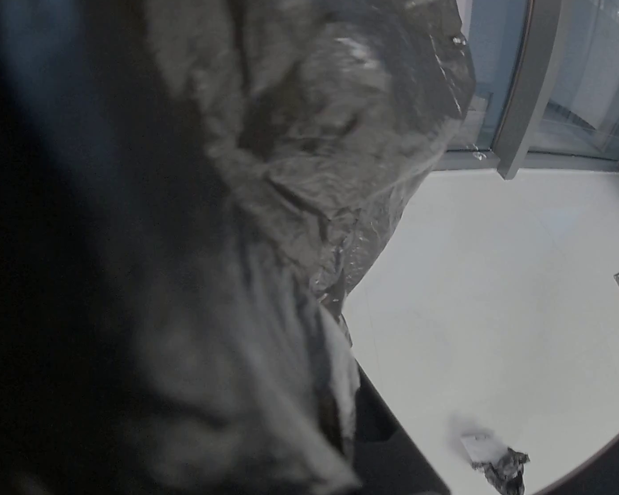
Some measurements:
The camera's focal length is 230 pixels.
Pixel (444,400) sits 43.5 centimetres from the camera.
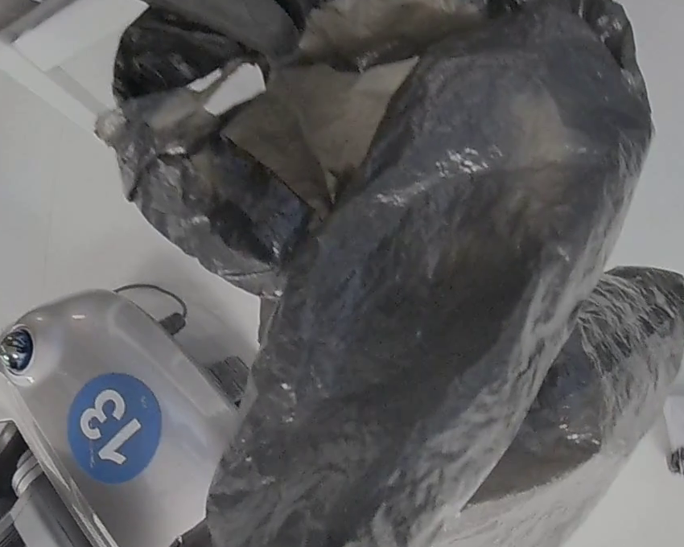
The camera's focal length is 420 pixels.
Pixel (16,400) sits 31.7 centimetres from the camera.
